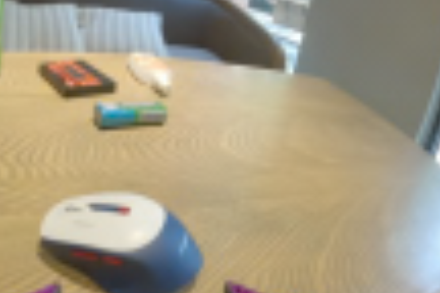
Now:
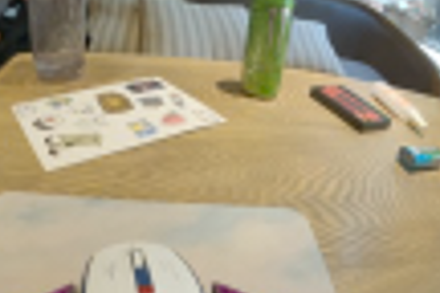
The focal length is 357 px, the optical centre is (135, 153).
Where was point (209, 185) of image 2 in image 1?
out of view
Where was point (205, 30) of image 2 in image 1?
[26, 29]
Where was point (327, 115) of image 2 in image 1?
[43, 87]
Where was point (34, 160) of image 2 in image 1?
out of view
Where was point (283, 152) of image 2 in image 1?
out of view
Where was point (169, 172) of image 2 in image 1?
out of view
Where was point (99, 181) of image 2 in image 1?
out of view
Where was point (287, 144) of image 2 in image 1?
out of view
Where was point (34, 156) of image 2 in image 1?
out of view
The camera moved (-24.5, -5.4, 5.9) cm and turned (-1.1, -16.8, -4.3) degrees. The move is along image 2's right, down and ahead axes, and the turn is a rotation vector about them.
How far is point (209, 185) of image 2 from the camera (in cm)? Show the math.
Match in image 1: out of view, so can't triangulate
Estimated depth ≈ 30.9 cm
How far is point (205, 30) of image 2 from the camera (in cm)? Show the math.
Match in image 1: (26, 29)
Lens distortion: too large to triangulate
Estimated depth ≈ 118.8 cm
